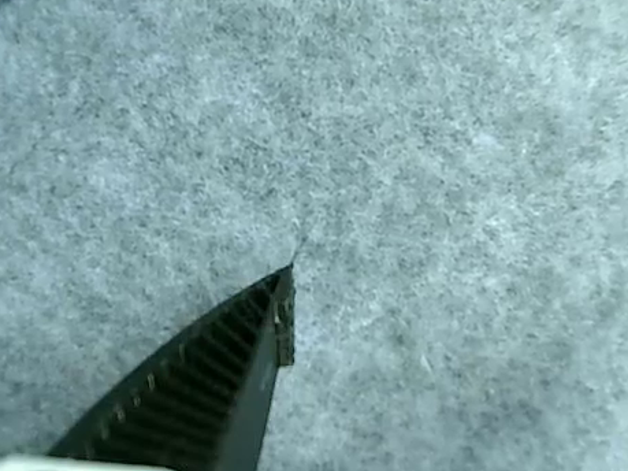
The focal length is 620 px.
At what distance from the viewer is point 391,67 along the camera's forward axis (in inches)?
4.74

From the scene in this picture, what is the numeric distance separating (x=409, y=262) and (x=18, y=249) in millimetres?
78

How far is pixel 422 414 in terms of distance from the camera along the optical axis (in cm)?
13.2

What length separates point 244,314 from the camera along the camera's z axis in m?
0.114

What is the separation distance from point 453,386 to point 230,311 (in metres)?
0.052

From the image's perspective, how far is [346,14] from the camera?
0.118m

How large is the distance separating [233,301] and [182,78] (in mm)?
44

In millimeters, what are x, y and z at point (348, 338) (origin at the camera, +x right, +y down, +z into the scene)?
(7, 21, 129)

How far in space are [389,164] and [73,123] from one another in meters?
0.062

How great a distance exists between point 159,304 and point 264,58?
0.054 meters

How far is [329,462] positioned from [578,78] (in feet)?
0.308

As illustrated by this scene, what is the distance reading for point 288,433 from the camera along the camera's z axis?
0.131 metres

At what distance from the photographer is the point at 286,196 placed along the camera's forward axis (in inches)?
4.88

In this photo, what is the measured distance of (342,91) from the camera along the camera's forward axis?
0.396 feet

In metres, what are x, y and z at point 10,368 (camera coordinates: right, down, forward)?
(-0.061, 0.027, 0.128)

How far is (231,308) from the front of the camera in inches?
4.41

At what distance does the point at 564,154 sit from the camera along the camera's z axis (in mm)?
125

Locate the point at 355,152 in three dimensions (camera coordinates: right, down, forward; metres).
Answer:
(0.008, -0.017, 0.123)
